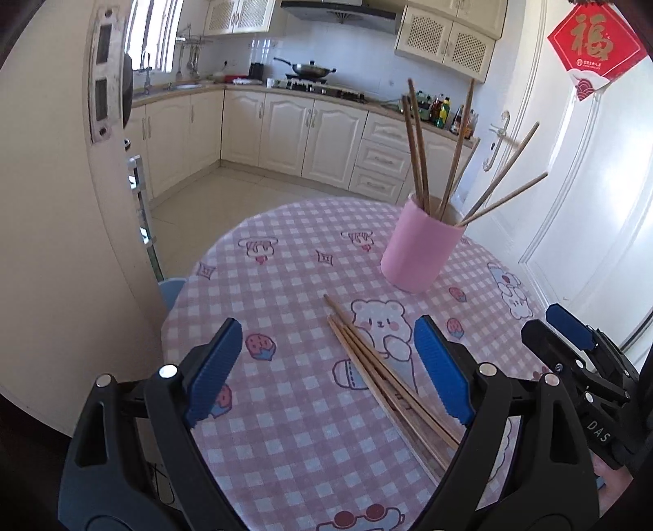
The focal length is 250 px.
Checking: how far is the pink cup from my camera right now? [cm]
Don't guess: give 'absent' if it isn't shown.
27.6 centimeters

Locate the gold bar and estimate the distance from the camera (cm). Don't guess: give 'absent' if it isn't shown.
absent

Which sits further from the lens, the round table at x=285, y=429 or the point at x=268, y=387? Don't guess: give 'absent' if it isn't shown.
the point at x=268, y=387

